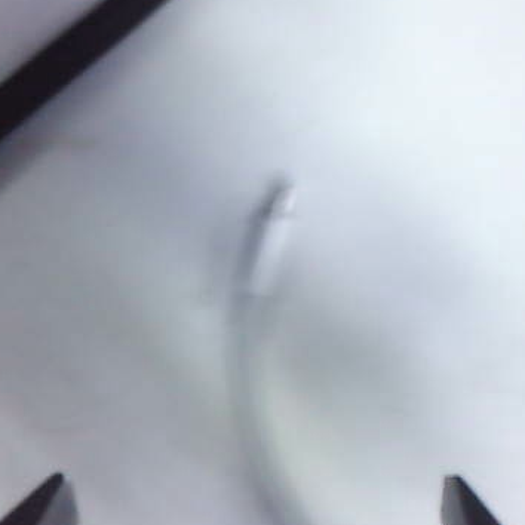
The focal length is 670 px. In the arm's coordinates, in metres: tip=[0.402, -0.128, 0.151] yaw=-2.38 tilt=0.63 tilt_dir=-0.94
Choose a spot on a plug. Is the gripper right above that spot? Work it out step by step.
Plug: pixel (276, 208)
Going straight down, the gripper lands at: (254, 409)
Error right in the image ≈ 0.004 m
Error up in the image ≈ 0.047 m
Image right, in the arm's axes = (cos(yaw), sin(yaw)) = (cos(-2.38), sin(-2.38)) = (-0.724, -0.690)
Image up, in the arm's axes = (-sin(yaw), cos(yaw)) = (0.690, -0.724)
Move = error right × image right + error up × image up = 0.004 × (-0.724, -0.690) + 0.047 × (0.690, -0.724) = (0.030, -0.037) m
Target = tip + move = (0.402, -0.128) + (0.030, -0.037) = (0.432, -0.165) m
Length of the move = √(0.030² + (-0.037)²) = 0.048 m
Lined up (within 0.02 m)? 0.048 ≥ 0.02, so no
